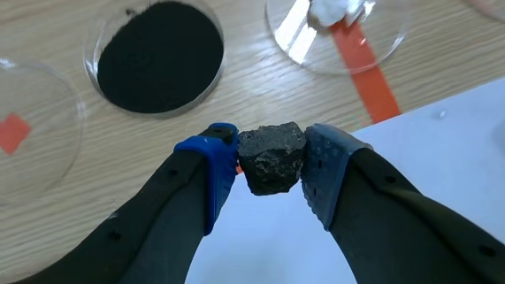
[INFO] gripper opening for the dark grey mineral: 24 mm
[INFO] the dark grey mineral depth from viewpoint: 127 mm
[INFO] the white paper depth estimate: 210 mm
